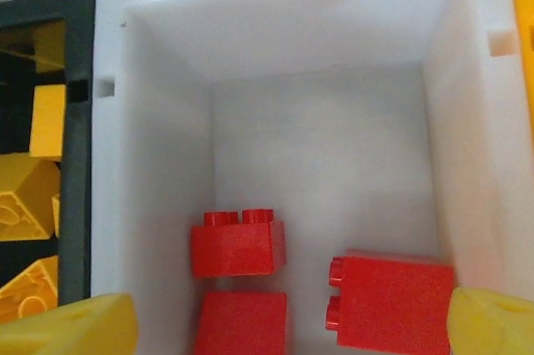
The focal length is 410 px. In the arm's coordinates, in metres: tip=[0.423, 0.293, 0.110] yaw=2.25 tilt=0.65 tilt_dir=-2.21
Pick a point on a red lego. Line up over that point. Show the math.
Red lego: at (389, 307)
Where the gripper would land: (323, 280)
Offset right in the image: about 0.023 m
Offset up in the image: about -0.010 m
Image right, in the arm's axes = (cos(yaw), sin(yaw)) = (cos(2.25), sin(2.25)) = (-0.628, 0.778)
Image up, in the arm's axes = (-sin(yaw), cos(yaw)) = (-0.778, -0.628)
Move = offset right * image right + offset up * image up = 0.023 * (-0.628, 0.778) + (-0.010) * (-0.778, -0.628) = (-0.007, 0.024) m
Goal = tip + move = (0.423, 0.293) + (-0.007, 0.024) = (0.416, 0.317) m
Distance to move = sqrt((-0.007)^2 + 0.024^2) = 0.025 m
Already lined up (within 0.02 m)? 0.025 >= 0.02, so no
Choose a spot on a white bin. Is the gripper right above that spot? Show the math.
White bin: at (336, 88)
Where the gripper would land: (323, 280)
Offset right in the image: about 0.006 m
Offset up in the image: about 0.082 m
Image right, in the arm's axes = (cos(yaw), sin(yaw)) = (cos(2.25), sin(2.25)) = (-0.628, 0.778)
Image up, in the arm's axes = (-sin(yaw), cos(yaw)) = (-0.778, -0.628)
Move = offset right * image right + offset up * image up = 0.006 * (-0.628, 0.778) + 0.082 * (-0.778, -0.628) = (-0.068, -0.047) m
Goal = tip + move = (0.423, 0.293) + (-0.068, -0.047) = (0.355, 0.246) m
Distance to move = sqrt((-0.068)^2 + (-0.047)^2) = 0.083 m
Lined up (within 0.02 m)? 0.083 >= 0.02, so no
